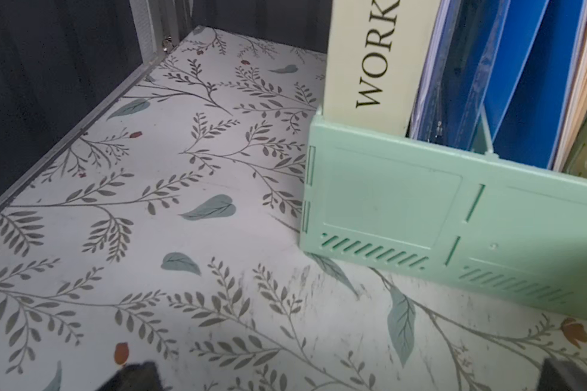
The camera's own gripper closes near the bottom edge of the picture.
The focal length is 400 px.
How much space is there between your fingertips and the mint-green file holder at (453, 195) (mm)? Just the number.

114

